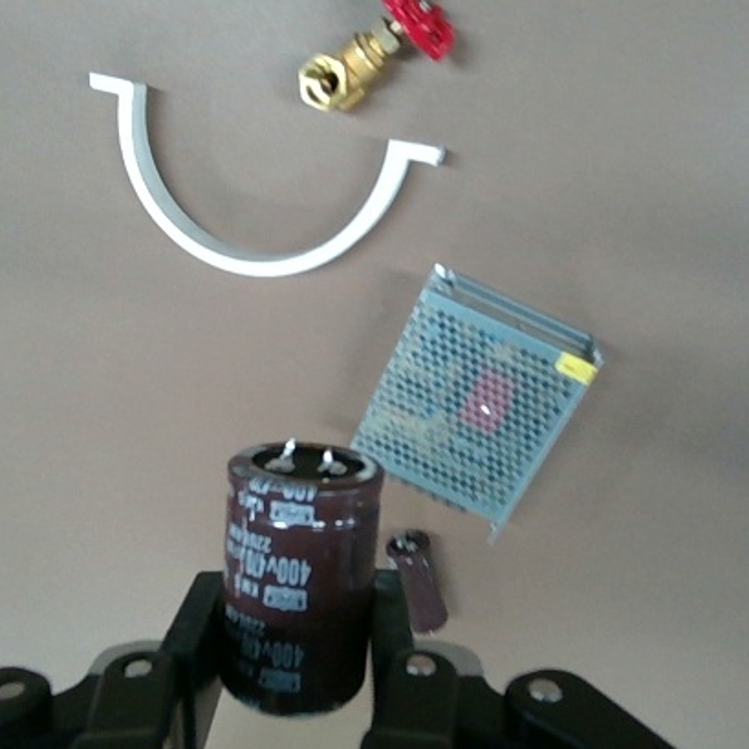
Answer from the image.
Lengthwise, the large dark maroon capacitor comes in at around 51mm.
Measured from the camera, the large dark maroon capacitor is 126mm away.
To grasp the large dark maroon capacitor, the gripper must open about 28mm.
